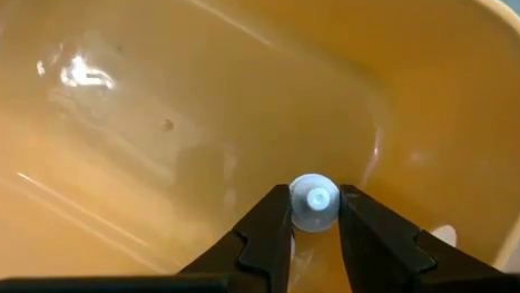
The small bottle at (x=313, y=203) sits 10.3cm from the camera.
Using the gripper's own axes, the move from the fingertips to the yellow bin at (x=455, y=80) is 4.3cm to the right, 3.3cm up and 1.5cm forward.
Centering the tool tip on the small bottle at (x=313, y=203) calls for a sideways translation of 0.2cm to the left.
